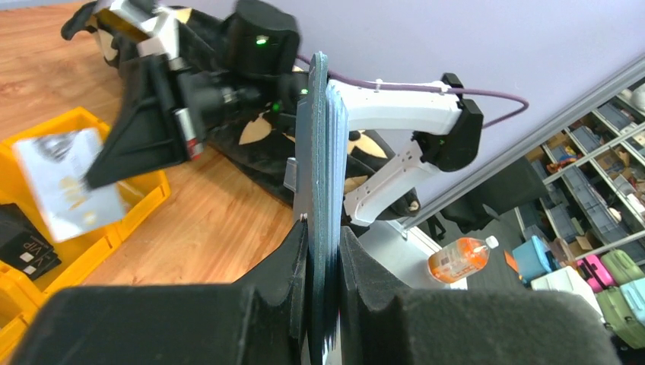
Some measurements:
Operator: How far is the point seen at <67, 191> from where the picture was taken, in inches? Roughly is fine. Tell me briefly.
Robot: Around 11 inches.
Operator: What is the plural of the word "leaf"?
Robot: The plural of "leaf" is "leaves".
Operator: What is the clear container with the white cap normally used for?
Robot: Holding a drink
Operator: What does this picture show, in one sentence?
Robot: It shows a robot workspace with a black and white arm, yellow bins on a wooden surface and storage shelves in the background.
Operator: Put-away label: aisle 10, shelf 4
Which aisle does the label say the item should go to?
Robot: The label says it should go to aisle 10.
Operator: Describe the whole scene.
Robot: A black and white robot arm reaches over a wooden surface, where yellow bins sit beside a dark cloth with a pale flower-like pattern. A thin bluish item is held upright between dark gripper fingers in the foreground. To the right are a bottle of orange liquid, shelves full of grey bins and some colourful bags or cases.
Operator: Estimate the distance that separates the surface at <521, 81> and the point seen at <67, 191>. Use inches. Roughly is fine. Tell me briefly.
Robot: My estimate is 34 inches.
